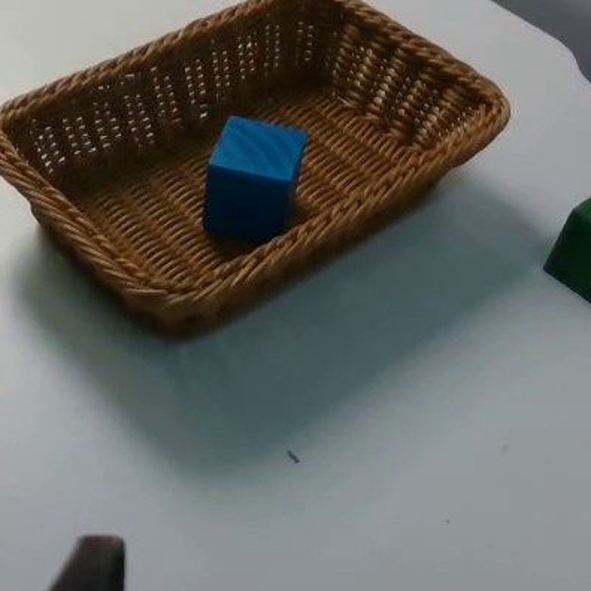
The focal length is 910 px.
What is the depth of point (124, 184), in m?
0.597
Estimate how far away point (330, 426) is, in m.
0.492
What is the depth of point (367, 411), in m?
0.499
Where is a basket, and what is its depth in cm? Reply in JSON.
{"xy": [120, 266], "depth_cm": 47.0}
